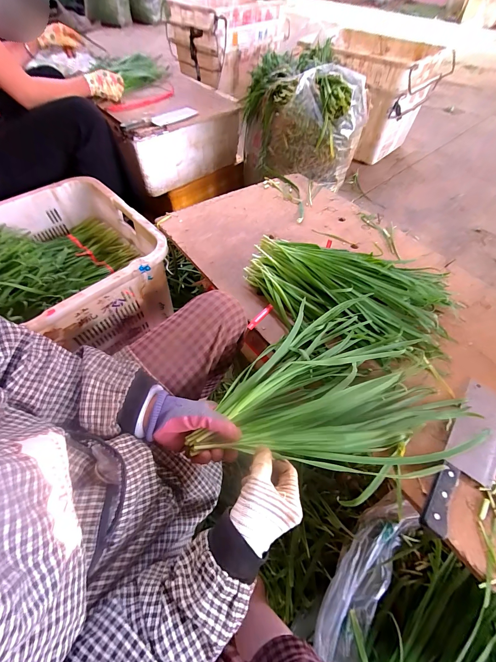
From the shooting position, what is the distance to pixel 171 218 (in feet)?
2.405

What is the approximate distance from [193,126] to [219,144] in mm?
175

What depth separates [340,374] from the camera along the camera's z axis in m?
0.472

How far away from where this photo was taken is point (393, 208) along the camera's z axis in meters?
1.388

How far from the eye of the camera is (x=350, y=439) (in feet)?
1.306

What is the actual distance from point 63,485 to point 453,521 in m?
0.476

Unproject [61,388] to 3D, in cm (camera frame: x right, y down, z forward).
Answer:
(-23.0, 7.1, 34.4)

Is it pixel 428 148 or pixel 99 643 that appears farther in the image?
pixel 428 148

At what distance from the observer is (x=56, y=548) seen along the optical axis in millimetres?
210

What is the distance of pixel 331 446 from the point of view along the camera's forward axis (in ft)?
1.305

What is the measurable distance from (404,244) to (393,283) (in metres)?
0.228

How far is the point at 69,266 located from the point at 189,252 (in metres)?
0.395

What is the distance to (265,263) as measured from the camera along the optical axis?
23.20 inches

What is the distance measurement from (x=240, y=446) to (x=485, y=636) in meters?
0.450

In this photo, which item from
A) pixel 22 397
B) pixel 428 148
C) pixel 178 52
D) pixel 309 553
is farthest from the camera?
pixel 178 52

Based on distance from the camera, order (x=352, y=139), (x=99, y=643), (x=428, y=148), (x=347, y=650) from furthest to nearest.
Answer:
1. (x=428, y=148)
2. (x=352, y=139)
3. (x=347, y=650)
4. (x=99, y=643)

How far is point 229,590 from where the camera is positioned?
270 millimetres

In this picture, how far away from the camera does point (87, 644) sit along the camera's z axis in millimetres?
246

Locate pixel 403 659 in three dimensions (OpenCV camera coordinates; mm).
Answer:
(216, 456, 389)

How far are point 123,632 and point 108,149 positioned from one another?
114.7 cm

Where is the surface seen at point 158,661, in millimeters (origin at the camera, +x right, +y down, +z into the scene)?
(-77, 286, 242)

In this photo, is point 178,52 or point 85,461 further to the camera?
point 178,52

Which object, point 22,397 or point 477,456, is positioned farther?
point 477,456
